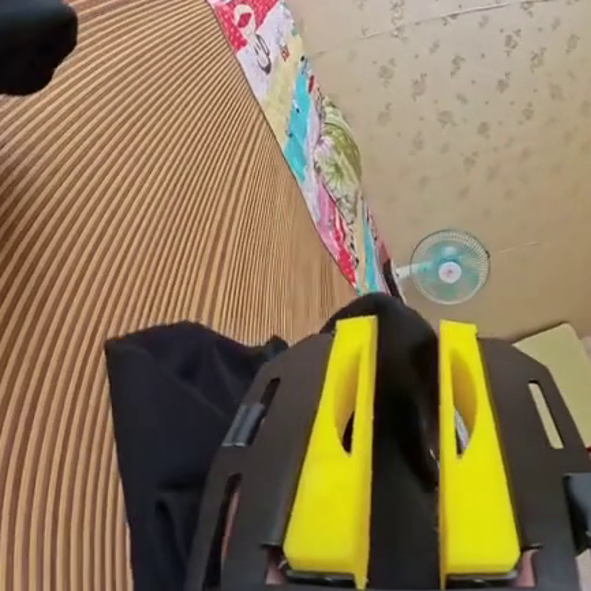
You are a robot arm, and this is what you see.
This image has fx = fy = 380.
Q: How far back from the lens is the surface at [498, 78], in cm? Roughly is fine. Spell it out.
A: one hundred forty-seven centimetres
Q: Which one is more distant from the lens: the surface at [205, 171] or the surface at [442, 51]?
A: the surface at [442, 51]
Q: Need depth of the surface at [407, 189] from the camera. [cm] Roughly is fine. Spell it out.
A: one hundred ninety-six centimetres
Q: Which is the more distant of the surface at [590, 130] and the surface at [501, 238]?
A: the surface at [501, 238]
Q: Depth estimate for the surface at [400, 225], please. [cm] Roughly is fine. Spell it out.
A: two hundred thirteen centimetres
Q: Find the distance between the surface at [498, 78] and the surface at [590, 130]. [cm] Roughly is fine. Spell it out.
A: sixty-four centimetres
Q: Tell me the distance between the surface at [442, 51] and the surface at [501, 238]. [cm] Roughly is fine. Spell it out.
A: one hundred twenty-three centimetres
